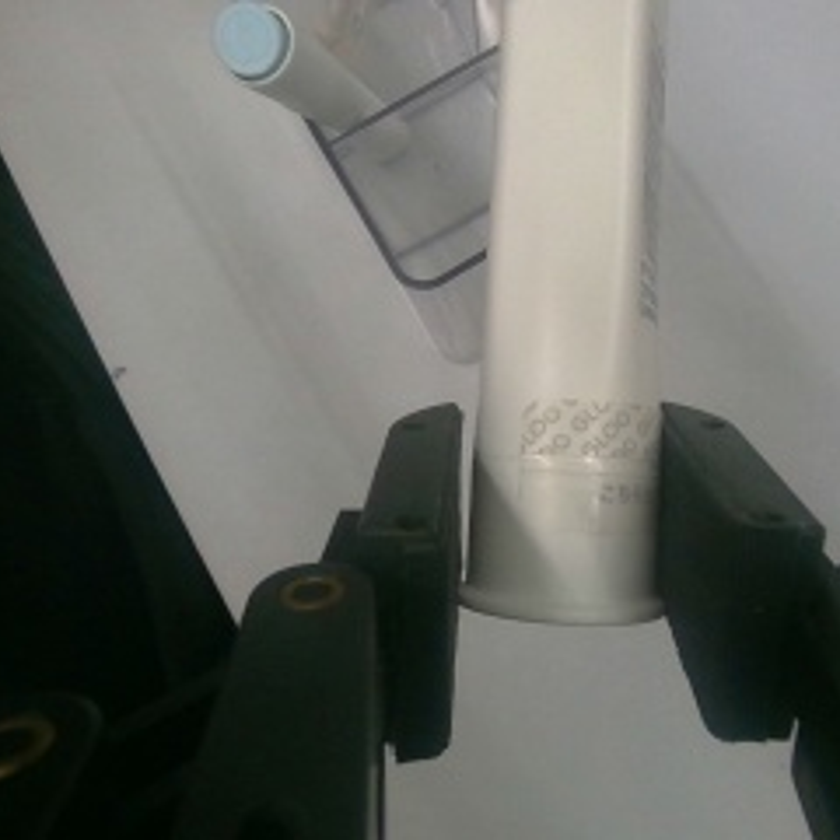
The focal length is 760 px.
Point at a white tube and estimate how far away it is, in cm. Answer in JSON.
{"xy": [572, 411], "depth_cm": 8.9}
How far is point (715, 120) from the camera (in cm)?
25.1
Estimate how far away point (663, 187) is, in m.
0.25
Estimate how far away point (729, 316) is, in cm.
24.3
